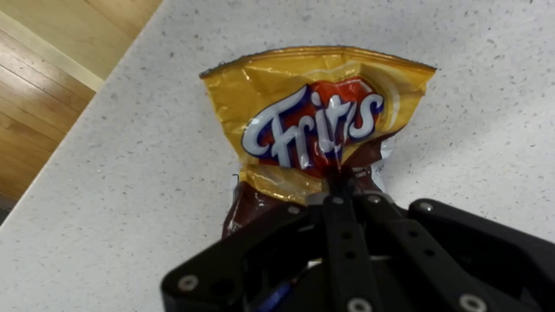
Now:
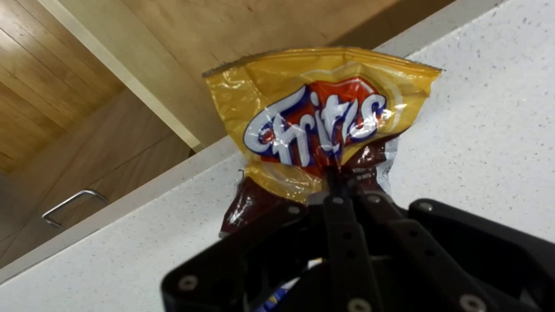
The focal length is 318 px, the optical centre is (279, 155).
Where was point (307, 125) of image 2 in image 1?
moved
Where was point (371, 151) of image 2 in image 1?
moved
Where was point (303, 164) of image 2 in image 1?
moved
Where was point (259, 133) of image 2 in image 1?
moved
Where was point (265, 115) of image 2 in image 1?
moved
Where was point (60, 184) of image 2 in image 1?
hidden
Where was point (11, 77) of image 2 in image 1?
[23, 113]
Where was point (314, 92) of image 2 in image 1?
moved
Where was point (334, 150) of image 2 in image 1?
moved
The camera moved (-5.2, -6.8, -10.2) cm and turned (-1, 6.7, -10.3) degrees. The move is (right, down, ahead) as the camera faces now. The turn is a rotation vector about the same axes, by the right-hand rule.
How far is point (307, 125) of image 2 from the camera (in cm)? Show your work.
Match in image 1: it moved, so can't triangulate
Estimated depth ~ 15.4 cm
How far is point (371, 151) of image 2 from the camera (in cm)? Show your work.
Match in image 1: it moved, so can't triangulate
Estimated depth ~ 16.2 cm
